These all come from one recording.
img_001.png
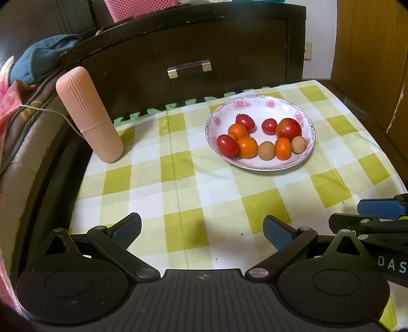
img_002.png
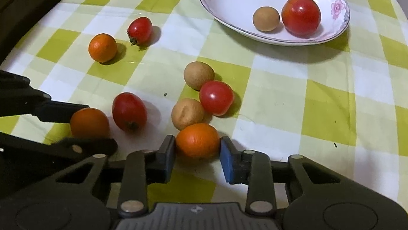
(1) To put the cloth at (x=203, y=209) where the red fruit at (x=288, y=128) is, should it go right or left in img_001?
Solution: Right
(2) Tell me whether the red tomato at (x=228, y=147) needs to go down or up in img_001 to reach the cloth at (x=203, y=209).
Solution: Down
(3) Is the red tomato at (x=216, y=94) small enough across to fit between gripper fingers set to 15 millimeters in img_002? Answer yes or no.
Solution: No
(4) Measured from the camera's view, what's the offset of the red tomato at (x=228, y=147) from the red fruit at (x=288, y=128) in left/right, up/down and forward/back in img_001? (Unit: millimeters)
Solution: Left 96 millimeters; down 33 millimeters; back 8 millimeters
